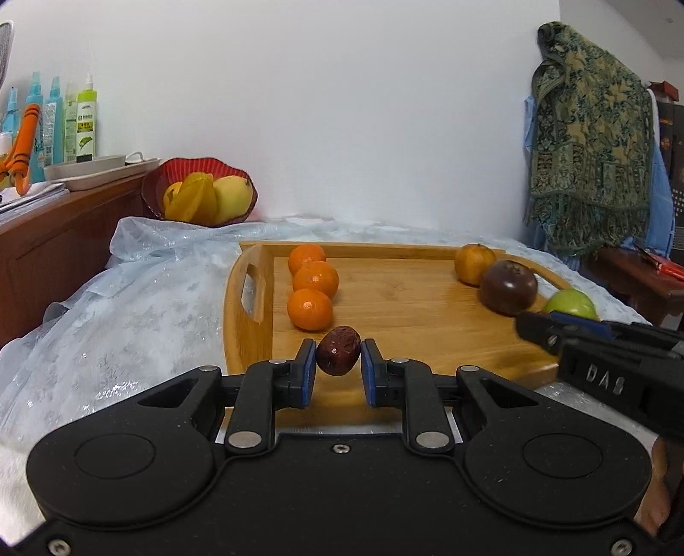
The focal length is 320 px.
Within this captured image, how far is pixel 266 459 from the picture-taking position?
0.056 metres

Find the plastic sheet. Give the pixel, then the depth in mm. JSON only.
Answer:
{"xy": [141, 308], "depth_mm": 272}

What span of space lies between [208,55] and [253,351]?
2.209 feet

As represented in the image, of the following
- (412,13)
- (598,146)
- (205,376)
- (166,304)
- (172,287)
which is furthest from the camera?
(598,146)

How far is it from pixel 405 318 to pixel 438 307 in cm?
4.6

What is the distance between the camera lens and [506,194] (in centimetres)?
76.6

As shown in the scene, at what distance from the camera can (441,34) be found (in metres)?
0.574

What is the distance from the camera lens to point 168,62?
0.522m

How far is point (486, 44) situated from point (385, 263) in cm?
67.5

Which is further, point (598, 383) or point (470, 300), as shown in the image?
point (470, 300)

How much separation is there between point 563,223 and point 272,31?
80.8 cm

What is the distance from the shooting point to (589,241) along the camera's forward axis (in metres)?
0.663

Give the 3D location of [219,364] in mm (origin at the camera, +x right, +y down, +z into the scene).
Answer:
(-90, 64, 217)

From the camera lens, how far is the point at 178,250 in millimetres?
386

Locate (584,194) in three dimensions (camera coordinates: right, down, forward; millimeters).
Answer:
(640, -214, 646)

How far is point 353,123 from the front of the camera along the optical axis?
652mm

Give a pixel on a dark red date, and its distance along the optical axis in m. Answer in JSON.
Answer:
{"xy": [337, 350], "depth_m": 0.143}

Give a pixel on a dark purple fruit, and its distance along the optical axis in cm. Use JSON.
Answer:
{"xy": [508, 286], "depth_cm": 29.0}

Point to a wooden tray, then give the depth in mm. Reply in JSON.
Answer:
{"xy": [407, 308], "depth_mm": 302}

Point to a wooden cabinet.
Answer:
(63,239)

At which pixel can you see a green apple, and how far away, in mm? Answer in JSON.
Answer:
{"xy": [569, 303], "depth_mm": 225}

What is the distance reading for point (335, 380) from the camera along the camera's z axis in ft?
0.680

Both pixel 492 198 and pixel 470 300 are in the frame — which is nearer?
pixel 470 300
